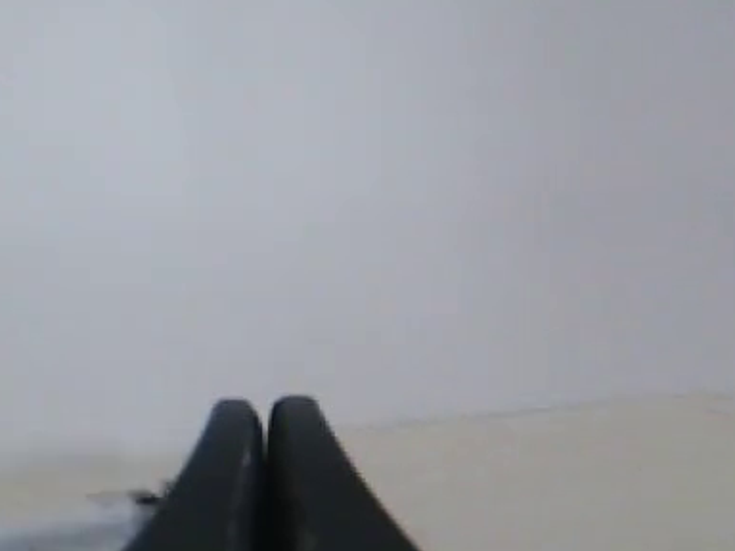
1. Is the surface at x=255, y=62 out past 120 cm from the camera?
no
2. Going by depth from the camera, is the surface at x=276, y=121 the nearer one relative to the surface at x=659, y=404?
yes
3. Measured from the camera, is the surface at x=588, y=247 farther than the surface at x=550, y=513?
yes
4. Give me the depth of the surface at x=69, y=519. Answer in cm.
54.9 cm
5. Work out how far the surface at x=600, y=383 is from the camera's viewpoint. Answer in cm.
74.0 cm
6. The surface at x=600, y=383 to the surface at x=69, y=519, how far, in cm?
40.0 cm
